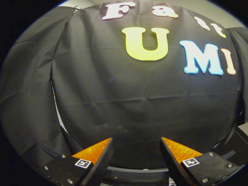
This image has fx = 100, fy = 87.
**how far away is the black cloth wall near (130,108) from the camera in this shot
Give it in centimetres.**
Close to 58.6 centimetres.

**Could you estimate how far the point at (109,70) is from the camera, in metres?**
Its depth is about 0.561 metres.

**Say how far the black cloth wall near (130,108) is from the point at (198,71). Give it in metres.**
Somewhere around 0.572 metres.

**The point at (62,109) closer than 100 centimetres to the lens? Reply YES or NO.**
YES

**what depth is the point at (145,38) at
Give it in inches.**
It's about 21.6 inches away.

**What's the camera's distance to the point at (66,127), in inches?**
Maybe 21.2 inches.

